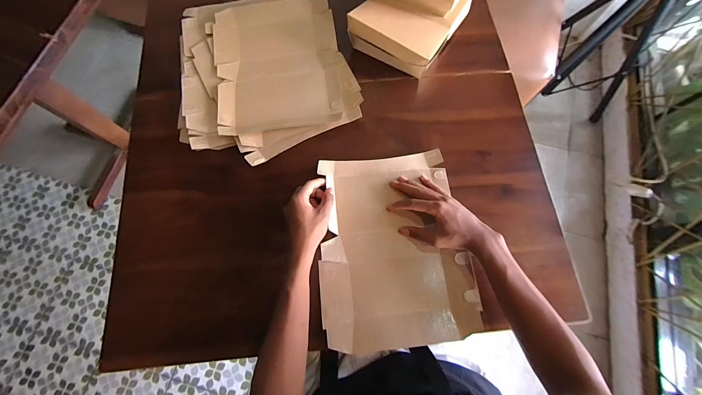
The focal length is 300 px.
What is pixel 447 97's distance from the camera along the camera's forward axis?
65.7cm

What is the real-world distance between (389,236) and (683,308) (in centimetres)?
120.5

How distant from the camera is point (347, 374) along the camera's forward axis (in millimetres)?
495

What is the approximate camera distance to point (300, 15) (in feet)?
2.118

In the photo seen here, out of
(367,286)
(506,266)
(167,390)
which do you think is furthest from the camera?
(167,390)

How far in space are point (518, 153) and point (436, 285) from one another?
0.307m

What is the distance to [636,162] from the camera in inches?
47.42

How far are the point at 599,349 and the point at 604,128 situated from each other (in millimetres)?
981

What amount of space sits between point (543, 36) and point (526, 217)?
883 mm

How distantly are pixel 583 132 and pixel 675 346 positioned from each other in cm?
90.4

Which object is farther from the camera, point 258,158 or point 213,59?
point 213,59

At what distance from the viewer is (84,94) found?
140.1cm

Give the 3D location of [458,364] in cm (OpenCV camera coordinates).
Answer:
(18.4, 28.6, 50.8)

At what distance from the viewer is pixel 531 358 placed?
1.369ft

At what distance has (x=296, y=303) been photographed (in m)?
0.417

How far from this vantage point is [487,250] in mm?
458

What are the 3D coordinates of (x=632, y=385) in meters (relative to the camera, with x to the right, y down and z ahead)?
(1.040, 0.692, 1.093)

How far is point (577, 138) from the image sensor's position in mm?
1382

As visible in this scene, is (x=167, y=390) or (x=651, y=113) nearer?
(x=167, y=390)

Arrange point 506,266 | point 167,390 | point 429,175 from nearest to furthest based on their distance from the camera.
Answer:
point 506,266 < point 429,175 < point 167,390

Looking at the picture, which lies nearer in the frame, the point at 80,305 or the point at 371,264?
the point at 371,264

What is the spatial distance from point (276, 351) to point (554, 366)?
364 mm

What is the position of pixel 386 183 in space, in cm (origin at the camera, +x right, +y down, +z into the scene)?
(6.6, -2.6, 55.2)
